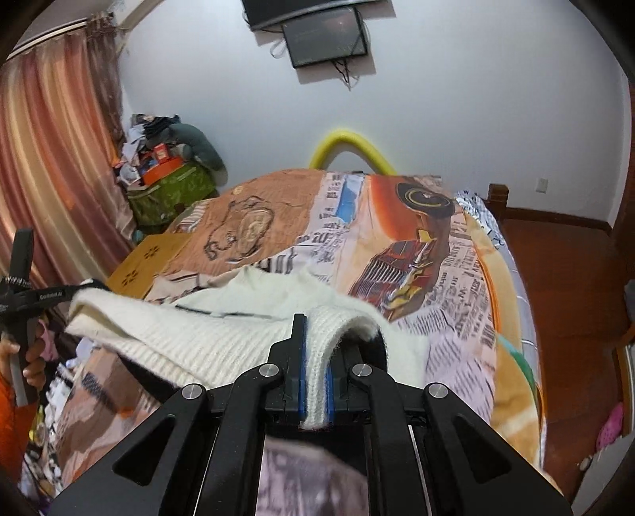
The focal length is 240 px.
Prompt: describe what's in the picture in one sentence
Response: A black gripper holds a white knitted garment over a bed with a newspaper-style print, with a striped curtain on the left and a yellow arch behind the bed.

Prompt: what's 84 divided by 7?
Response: 12

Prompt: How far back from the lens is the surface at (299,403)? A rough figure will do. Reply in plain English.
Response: From the lens, the surface at (299,403) is about 0.07 m away.

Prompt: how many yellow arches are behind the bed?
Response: just one

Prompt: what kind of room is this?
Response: It looks like a bedroom, with a bed covered in a printed sheet.

